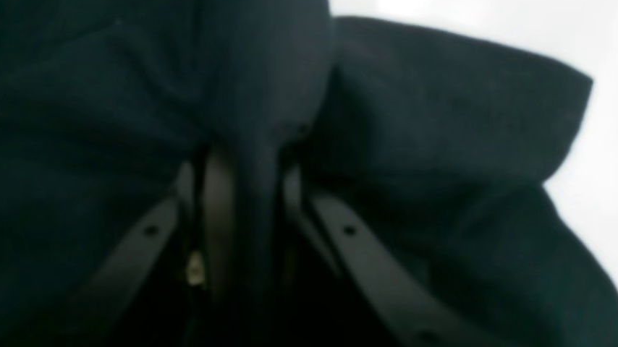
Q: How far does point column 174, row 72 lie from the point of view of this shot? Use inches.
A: 4.9 inches
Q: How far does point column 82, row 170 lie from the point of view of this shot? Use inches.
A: 5.2 inches
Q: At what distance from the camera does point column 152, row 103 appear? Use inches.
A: 5.0 inches
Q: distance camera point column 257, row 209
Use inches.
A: 3.8 inches
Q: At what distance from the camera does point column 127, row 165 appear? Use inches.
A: 5.1 inches
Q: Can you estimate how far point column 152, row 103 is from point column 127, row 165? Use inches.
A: 0.9 inches
